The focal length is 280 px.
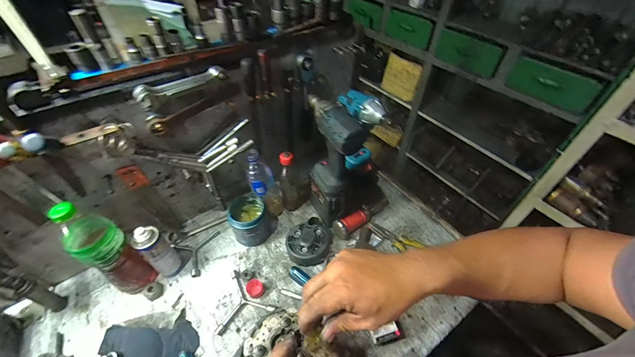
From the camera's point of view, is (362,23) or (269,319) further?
(362,23)

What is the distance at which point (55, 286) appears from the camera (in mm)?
629

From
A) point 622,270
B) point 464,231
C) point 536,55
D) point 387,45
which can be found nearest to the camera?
point 622,270

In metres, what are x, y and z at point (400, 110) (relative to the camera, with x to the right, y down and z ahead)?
(0.521, -0.425, 1.725)

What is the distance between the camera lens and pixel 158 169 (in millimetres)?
607

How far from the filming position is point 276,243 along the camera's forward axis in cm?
71.0

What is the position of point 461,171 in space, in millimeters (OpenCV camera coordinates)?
(790, -39, 1508)

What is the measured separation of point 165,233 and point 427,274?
25.48 inches

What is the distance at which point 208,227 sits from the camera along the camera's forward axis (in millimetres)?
741

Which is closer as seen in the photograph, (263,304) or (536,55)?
(263,304)

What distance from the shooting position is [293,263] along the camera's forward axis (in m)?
0.669

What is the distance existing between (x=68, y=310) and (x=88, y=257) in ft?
0.759

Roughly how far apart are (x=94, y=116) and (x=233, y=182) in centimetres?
34.4

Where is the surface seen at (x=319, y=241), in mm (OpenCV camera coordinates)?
(5, 154, 675)

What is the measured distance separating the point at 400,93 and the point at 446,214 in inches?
32.79

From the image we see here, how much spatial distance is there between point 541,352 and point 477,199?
70.1 cm

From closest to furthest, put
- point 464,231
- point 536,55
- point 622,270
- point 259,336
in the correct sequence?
1. point 622,270
2. point 259,336
3. point 536,55
4. point 464,231

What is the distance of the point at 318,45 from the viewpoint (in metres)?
0.660

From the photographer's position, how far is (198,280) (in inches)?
25.17

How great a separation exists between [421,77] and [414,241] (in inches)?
41.59

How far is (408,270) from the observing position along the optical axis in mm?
310

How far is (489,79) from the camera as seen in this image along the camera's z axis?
1126 millimetres

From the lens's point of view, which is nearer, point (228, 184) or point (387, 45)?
point (228, 184)
